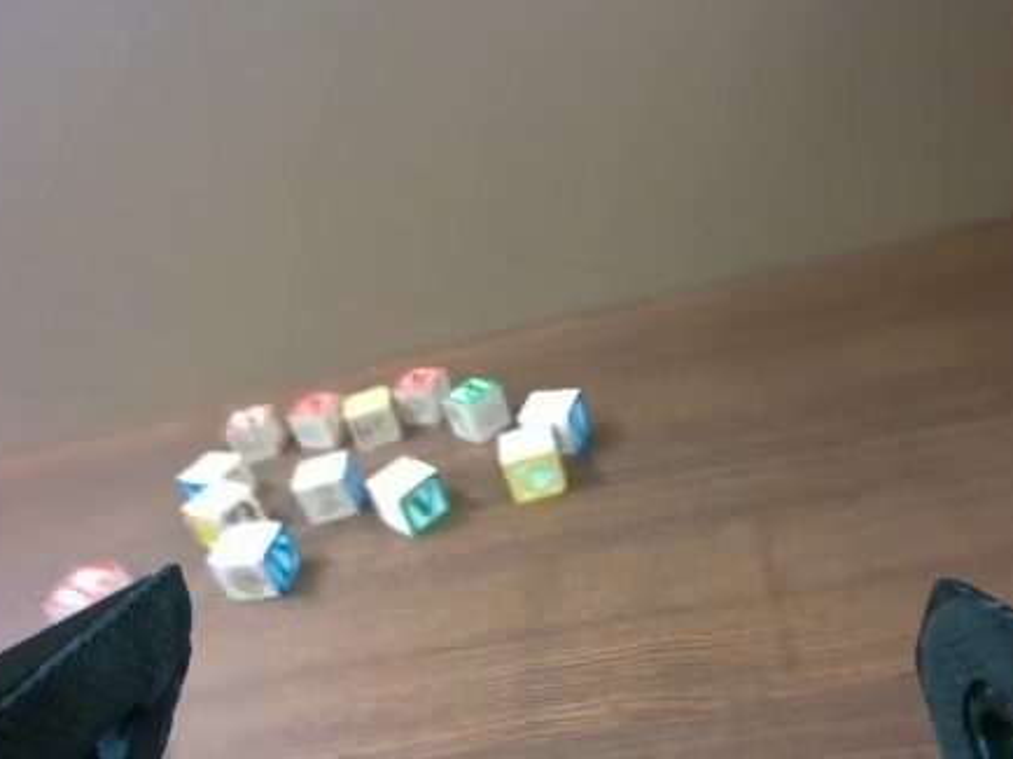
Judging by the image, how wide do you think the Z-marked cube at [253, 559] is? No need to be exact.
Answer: Close to 48 millimeters.
